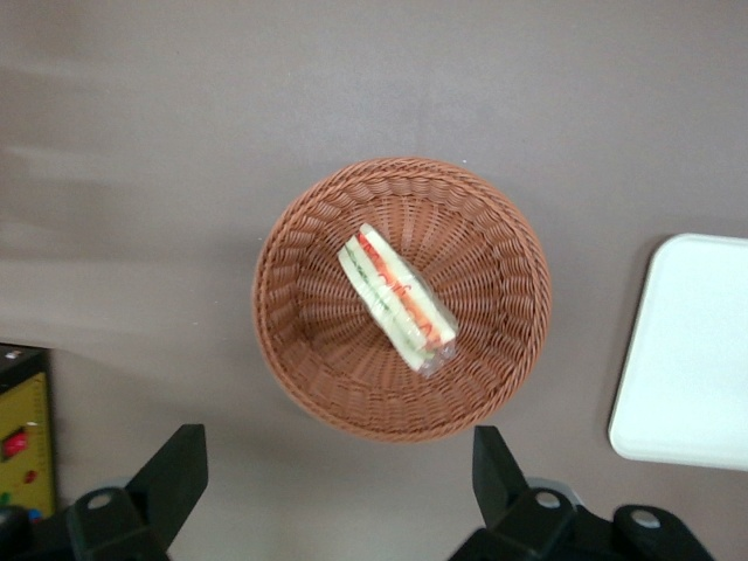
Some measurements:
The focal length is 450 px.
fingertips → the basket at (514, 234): 314mm.
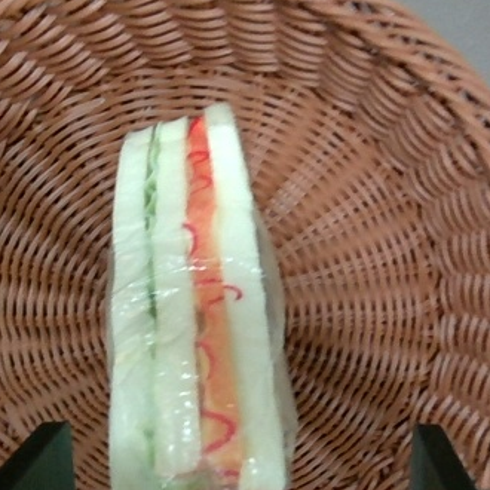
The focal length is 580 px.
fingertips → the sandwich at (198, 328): 33mm.
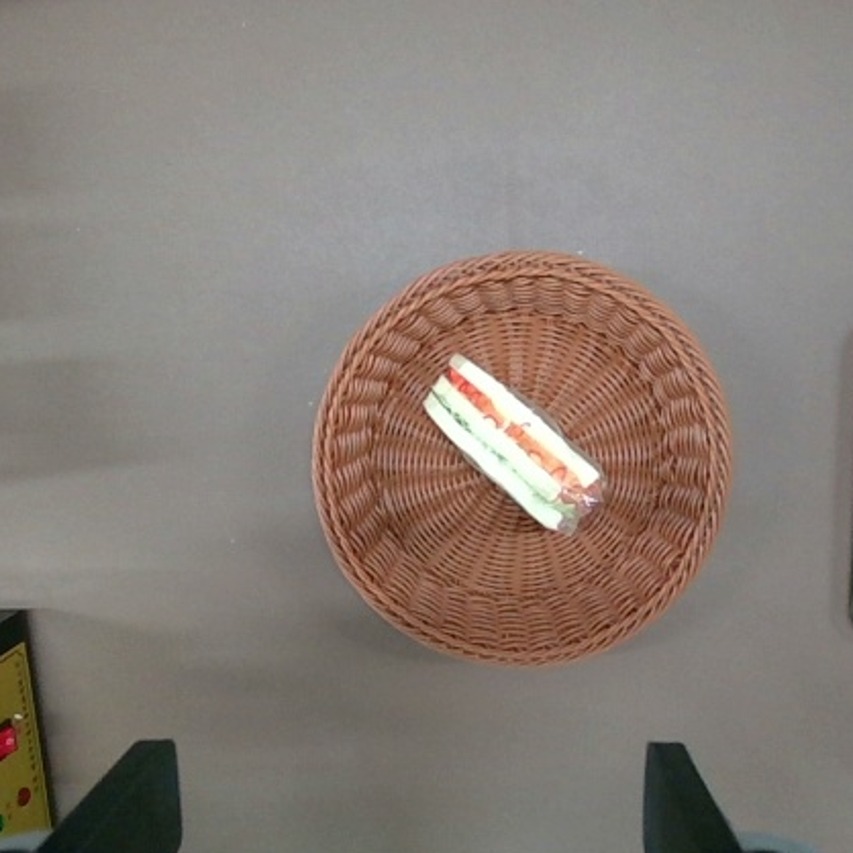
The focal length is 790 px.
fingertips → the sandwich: 356mm.
